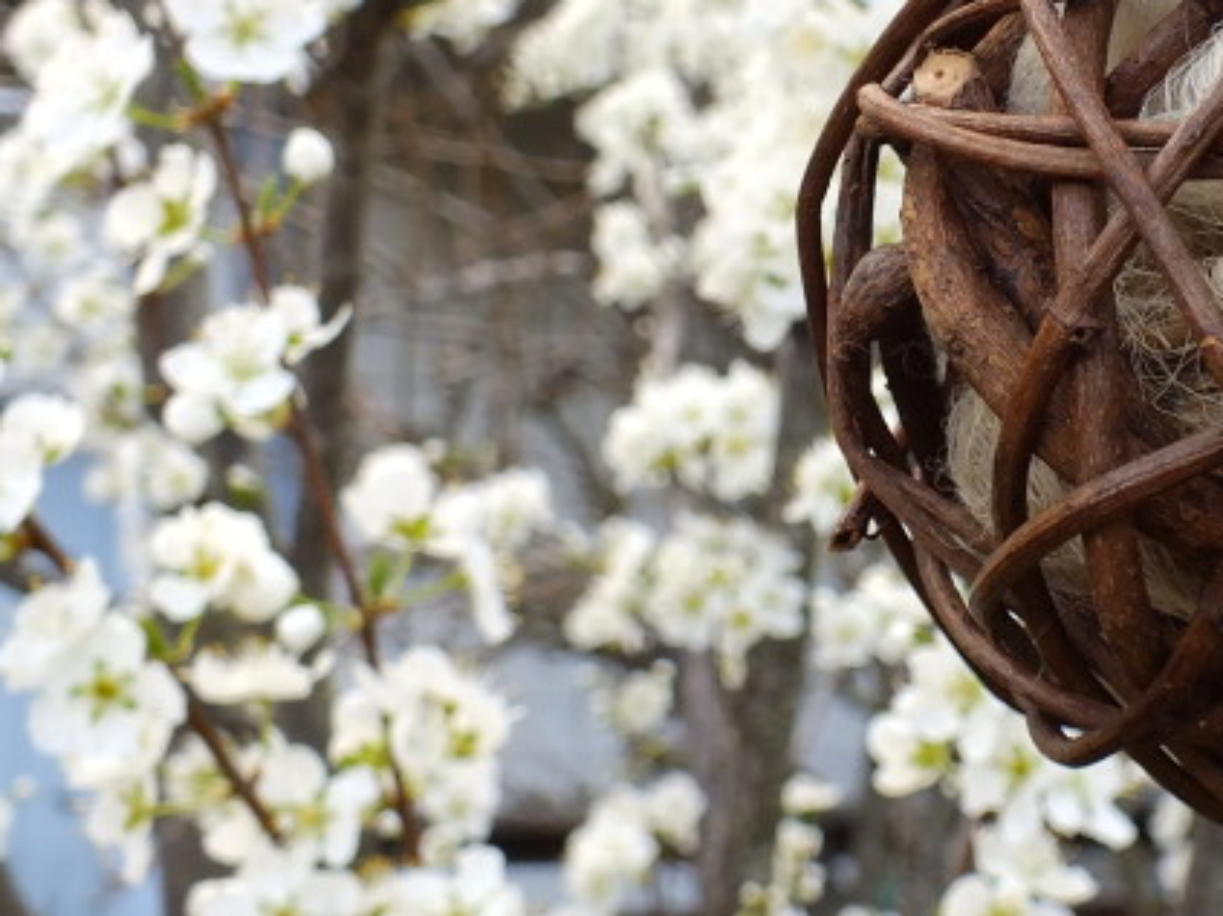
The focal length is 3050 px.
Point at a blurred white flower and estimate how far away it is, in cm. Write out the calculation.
Location: (215, 564)
Opposite edges: (148, 550), (296, 585)
Size in pixels = sqrt((296 - 148)**2 + (585 - 550)**2) = 152 px
Actual size ~ 2.0 cm
Distance = focal length * actual size / size in pixels = 3050 * 2.0 / 152 = 40.1 cm
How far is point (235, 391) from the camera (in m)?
0.400
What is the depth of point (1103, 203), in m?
0.263
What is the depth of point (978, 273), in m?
0.270
